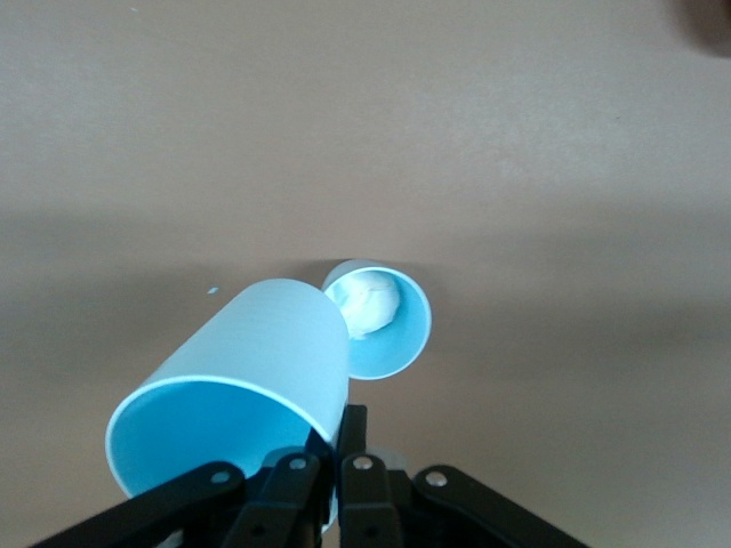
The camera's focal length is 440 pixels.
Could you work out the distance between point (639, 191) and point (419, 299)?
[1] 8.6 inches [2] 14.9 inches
1
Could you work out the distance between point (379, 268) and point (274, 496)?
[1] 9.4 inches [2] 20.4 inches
1
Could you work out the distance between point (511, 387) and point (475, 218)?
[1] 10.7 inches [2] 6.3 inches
2
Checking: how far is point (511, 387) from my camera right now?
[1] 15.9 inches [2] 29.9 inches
1
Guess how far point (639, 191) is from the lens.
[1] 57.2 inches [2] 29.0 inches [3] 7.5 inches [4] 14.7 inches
4
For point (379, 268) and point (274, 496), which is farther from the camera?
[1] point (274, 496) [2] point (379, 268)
2
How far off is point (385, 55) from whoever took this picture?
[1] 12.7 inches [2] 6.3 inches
1
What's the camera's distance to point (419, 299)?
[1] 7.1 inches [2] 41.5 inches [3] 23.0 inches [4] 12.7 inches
4
